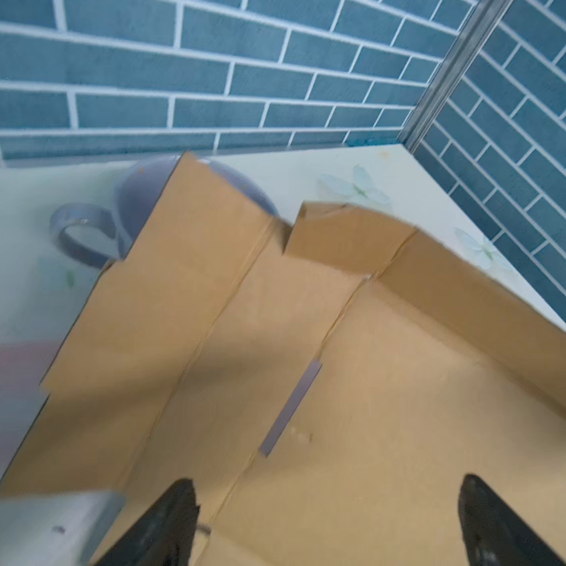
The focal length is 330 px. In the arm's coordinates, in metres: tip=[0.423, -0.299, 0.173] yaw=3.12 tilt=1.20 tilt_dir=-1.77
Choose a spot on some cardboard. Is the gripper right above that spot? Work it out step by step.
Cardboard: at (454, 387)
Spot straight below the gripper: (229, 536)
Gap right in the picture ≈ 0.097 m
Gap up in the picture ≈ 0.059 m
Picture right, in the arm's axes = (cos(yaw), sin(yaw)) = (cos(3.12), sin(3.12)) = (-1.000, 0.022)
Picture up, in the arm's axes = (-sin(yaw), cos(yaw)) = (-0.022, -1.000)
Move = gap right * picture right + gap up * picture up = 0.097 * (-1.000, 0.022) + 0.059 * (-0.022, -1.000) = (-0.098, -0.057) m
New position = tip + move = (0.423, -0.299) + (-0.098, -0.057) = (0.325, -0.356) m
Length of the move = sqrt((-0.098)^2 + (-0.057)^2) = 0.113 m
Lined up (within 0.02 m)? 0.113 >= 0.02, so no
